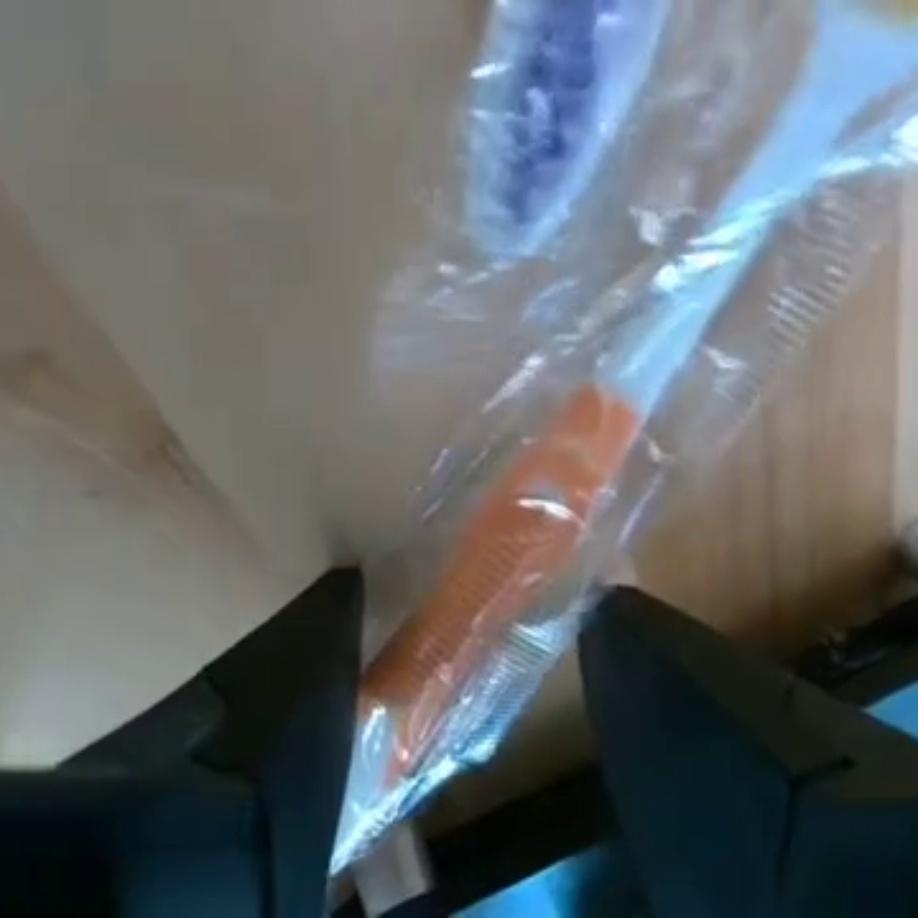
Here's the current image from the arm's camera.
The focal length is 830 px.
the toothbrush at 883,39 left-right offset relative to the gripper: right by 4.0 centimeters
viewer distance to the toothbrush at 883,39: 8.5 centimeters
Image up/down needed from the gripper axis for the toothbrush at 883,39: up
